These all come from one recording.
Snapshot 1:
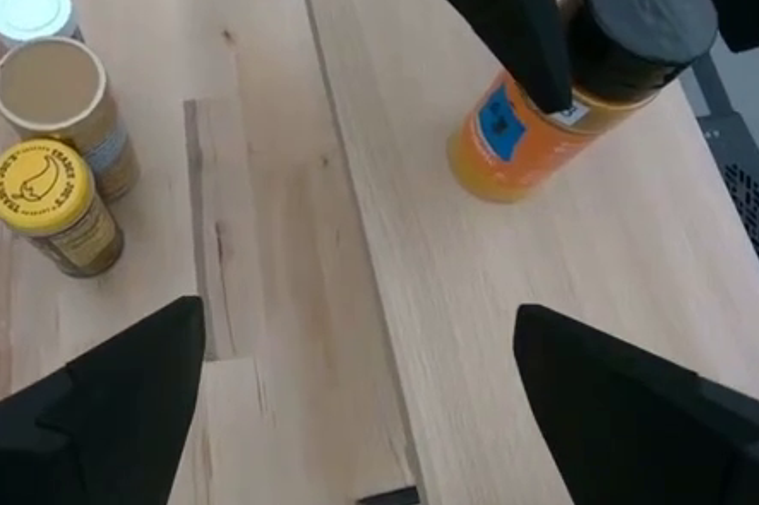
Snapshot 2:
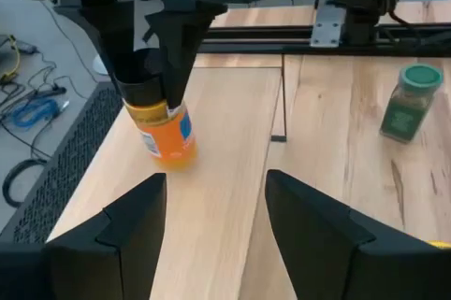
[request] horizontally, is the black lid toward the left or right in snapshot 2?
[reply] left
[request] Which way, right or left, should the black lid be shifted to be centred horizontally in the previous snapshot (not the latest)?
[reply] left
